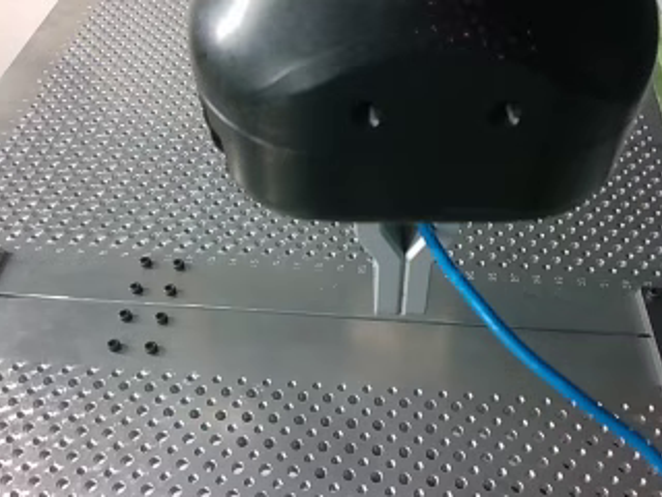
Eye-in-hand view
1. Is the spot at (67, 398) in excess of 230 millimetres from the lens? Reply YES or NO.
YES
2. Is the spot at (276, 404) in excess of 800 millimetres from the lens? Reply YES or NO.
NO
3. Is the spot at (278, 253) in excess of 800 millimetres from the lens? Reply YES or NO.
NO
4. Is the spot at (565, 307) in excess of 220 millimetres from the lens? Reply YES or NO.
YES
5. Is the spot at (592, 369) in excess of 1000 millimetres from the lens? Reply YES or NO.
NO
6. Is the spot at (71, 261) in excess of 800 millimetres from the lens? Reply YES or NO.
NO
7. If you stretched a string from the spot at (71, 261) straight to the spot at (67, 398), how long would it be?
143 millimetres
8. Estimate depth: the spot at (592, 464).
448 millimetres
